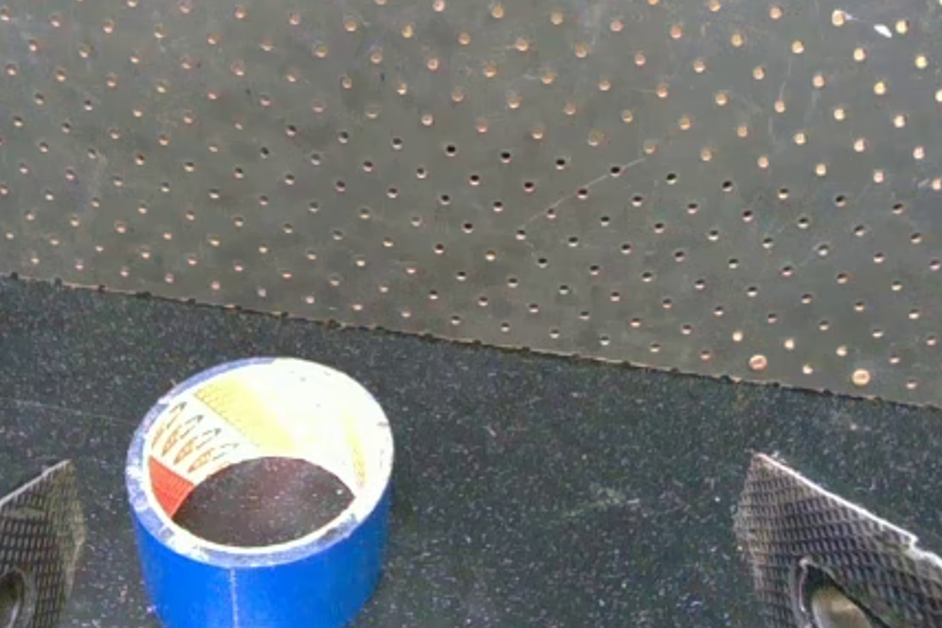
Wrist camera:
Going by the image alone, is the pegboard at (596,108) on the right or the left of the tape roll at (264,492)?

right

Which vertical direction in image space decreases the gripper's distance from the tape roll at (264,492)?

down

Is the tape roll at (264,492) located up or down from the pegboard at (596,108), as seen in the picture?

down

